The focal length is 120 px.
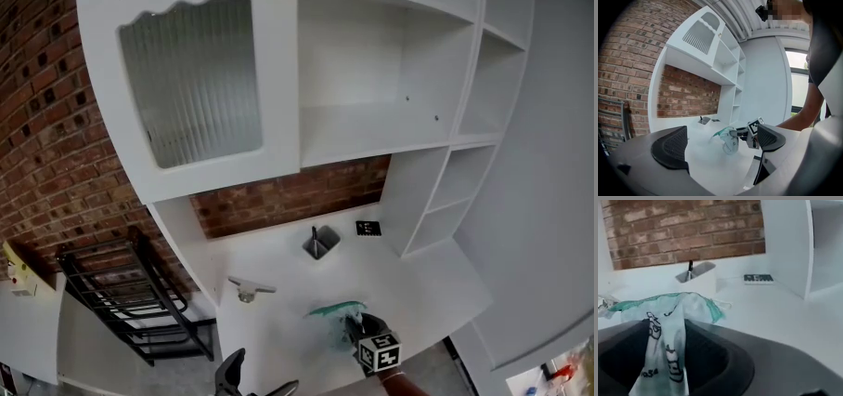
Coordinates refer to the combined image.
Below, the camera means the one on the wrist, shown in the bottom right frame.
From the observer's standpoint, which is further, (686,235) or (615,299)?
(686,235)

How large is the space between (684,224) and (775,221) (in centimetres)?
35.5

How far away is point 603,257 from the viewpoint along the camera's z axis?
348mm

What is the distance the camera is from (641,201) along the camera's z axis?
362mm

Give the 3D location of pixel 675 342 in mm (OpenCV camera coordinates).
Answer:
(-33, 37, 97)

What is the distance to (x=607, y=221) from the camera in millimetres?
355

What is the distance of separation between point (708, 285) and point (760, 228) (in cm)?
39.2

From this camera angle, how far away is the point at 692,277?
385 mm

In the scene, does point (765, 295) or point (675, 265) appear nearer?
point (765, 295)

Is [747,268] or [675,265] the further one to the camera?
[747,268]

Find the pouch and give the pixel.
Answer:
[663,364]

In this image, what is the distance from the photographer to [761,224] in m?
0.53

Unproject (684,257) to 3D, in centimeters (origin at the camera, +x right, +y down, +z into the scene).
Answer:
(-15.4, -17.9, 53.2)

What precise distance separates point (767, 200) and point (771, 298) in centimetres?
31.9

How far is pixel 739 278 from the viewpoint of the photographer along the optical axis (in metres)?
0.50

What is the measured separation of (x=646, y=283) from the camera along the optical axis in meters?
0.47

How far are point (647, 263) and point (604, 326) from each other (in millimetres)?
383

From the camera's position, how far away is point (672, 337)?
95 mm
